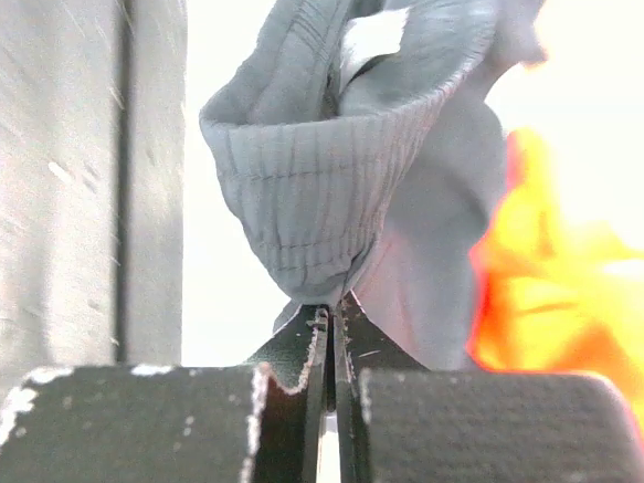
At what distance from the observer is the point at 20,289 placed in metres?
0.262

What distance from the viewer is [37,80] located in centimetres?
25.6

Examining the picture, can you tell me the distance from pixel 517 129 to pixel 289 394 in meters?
0.348

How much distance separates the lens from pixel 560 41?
317 mm

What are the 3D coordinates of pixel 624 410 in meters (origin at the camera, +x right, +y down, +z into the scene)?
(0.023, 0.013, 0.032)

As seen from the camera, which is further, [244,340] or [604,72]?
[604,72]

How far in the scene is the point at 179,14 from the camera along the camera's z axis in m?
0.288

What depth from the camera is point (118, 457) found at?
31 millimetres

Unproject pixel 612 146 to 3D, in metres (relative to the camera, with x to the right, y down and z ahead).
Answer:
(0.267, -0.087, 0.384)

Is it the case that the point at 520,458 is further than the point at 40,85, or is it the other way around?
the point at 40,85

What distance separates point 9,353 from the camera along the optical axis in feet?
0.861

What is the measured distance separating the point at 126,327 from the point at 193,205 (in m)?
0.092

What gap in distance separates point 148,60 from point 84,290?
155 millimetres

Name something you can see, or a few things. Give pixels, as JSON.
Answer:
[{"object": "ribbed waistband", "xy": [309, 193]}]

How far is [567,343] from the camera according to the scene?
0.731ft

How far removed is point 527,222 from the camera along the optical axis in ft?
1.047

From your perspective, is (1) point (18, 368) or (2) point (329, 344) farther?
(1) point (18, 368)

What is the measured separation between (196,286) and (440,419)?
0.280m
